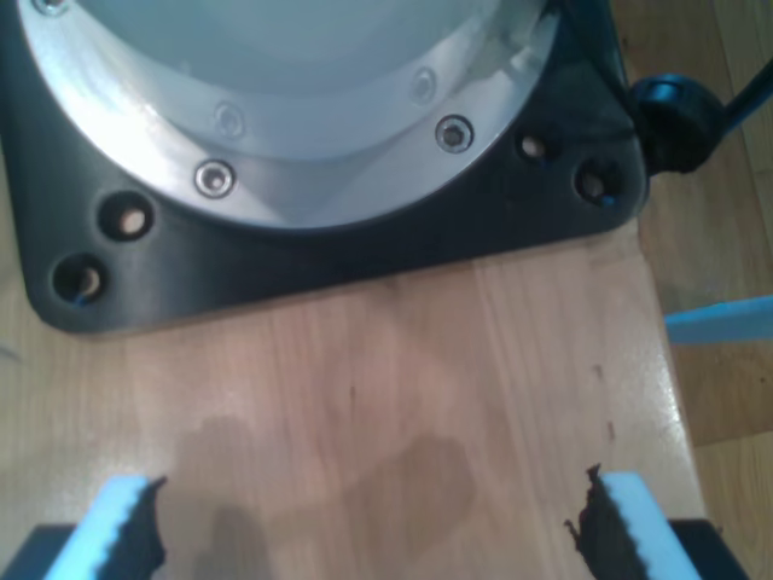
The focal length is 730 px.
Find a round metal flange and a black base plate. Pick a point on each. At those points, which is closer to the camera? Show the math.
Round metal flange: at (347, 156), depth ≈ 13.0 cm
Black base plate: at (197, 265), depth ≈ 16.9 cm
Depths: 13.0 < 16.9
Answer: round metal flange
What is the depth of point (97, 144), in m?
0.156
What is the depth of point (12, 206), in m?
0.169
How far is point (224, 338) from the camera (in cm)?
17.2
